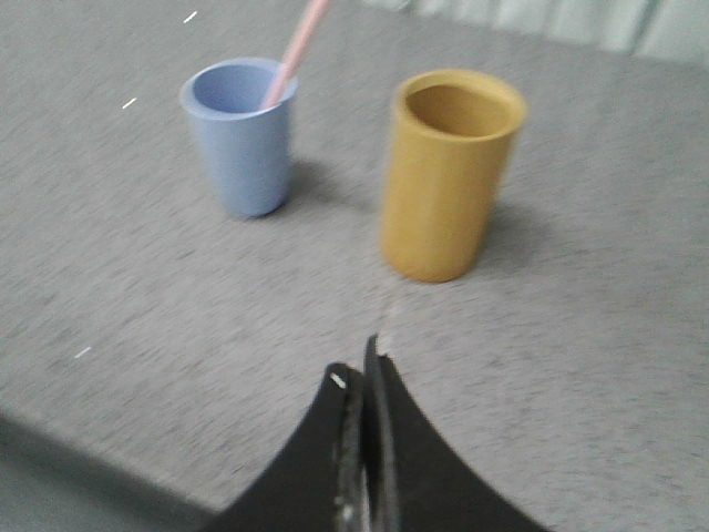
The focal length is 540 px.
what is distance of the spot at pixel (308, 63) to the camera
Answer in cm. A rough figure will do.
approximately 65 centimetres

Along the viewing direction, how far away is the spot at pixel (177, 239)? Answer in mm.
approximately 447 millimetres

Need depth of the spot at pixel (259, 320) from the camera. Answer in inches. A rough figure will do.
approximately 15 inches

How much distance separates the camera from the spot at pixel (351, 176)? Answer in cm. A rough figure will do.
approximately 51 centimetres

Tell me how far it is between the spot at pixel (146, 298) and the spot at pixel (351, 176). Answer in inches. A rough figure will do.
approximately 8 inches

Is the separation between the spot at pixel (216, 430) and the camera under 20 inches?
yes

